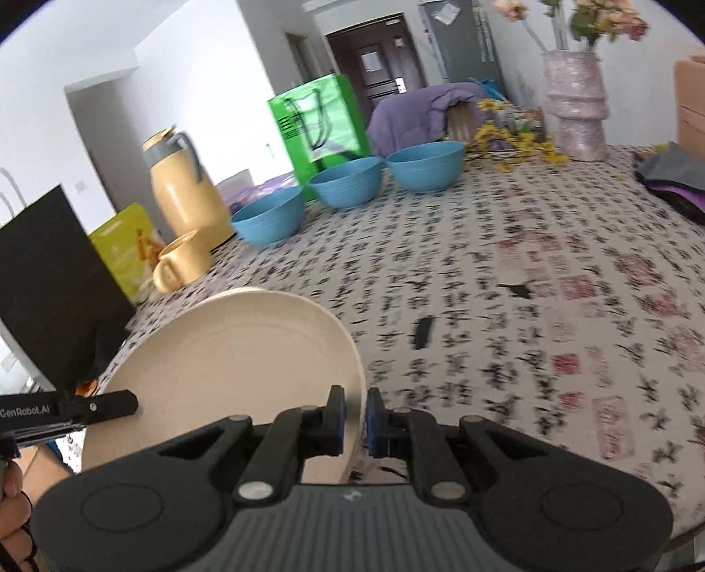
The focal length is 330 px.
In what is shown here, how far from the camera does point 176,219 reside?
2.101 feet

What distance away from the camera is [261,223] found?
51.0cm

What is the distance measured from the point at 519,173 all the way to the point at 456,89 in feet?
2.551

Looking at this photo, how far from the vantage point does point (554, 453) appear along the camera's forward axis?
62mm

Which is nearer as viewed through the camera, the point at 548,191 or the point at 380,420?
the point at 380,420

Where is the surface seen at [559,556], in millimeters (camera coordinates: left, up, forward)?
(-32, -37, 33)

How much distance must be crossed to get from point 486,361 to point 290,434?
18.9cm

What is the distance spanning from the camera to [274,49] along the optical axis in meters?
2.313

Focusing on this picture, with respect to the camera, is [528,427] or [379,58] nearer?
[528,427]

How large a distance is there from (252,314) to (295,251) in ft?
1.047

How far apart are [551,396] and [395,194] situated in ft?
1.602

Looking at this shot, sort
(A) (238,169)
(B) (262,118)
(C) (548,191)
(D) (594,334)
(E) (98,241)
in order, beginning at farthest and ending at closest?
(A) (238,169) → (B) (262,118) → (E) (98,241) → (C) (548,191) → (D) (594,334)

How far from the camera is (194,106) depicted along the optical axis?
8.050 feet

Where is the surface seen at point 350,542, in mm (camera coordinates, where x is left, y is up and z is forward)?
(0, -36, 43)

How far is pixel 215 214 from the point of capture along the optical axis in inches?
26.32

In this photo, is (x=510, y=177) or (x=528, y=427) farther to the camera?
(x=510, y=177)

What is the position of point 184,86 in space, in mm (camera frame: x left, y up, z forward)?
(1667, 2277, 2303)

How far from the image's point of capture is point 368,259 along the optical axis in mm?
410

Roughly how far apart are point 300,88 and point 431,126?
0.724 metres

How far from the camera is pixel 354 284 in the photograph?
0.371 m

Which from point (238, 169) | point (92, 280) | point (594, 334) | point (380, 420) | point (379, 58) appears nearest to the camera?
point (380, 420)

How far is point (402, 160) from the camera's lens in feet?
1.882

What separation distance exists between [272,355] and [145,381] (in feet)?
0.320
